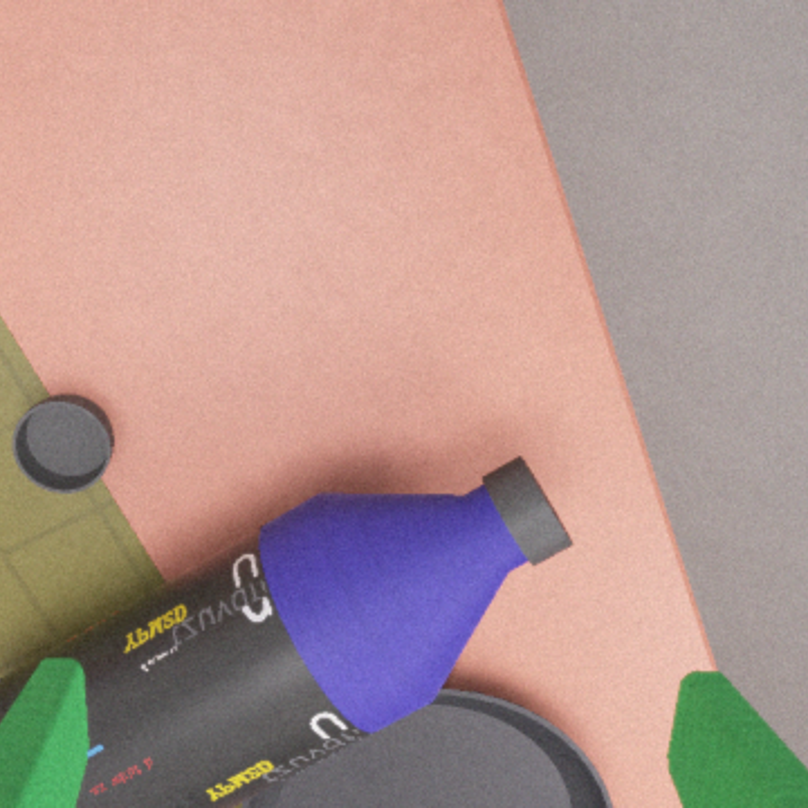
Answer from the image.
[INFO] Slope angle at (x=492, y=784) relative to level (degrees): 0
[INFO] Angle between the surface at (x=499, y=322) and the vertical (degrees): 90
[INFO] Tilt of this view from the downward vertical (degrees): 19
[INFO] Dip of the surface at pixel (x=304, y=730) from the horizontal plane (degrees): 15
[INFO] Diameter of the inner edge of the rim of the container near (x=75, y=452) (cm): 2.8
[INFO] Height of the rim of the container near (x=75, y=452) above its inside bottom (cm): 1.0
